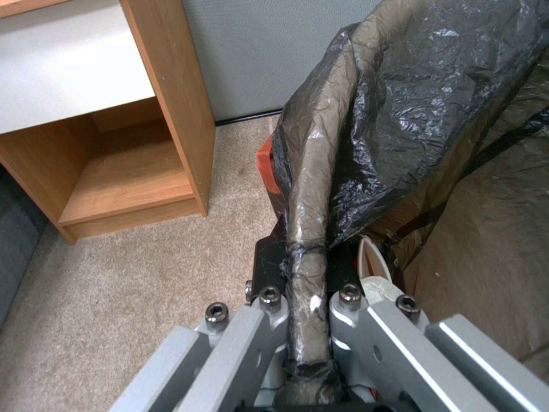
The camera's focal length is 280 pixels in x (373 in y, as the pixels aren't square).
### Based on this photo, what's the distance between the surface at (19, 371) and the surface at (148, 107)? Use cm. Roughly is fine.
About 61cm, straight-line.

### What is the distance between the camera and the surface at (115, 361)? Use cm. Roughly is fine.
Its depth is about 58cm.

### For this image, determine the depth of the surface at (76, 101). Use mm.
Maybe 552mm.

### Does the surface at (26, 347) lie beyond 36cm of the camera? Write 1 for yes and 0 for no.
1

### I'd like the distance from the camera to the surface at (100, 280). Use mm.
694mm.

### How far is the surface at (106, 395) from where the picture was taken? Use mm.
About 546mm.

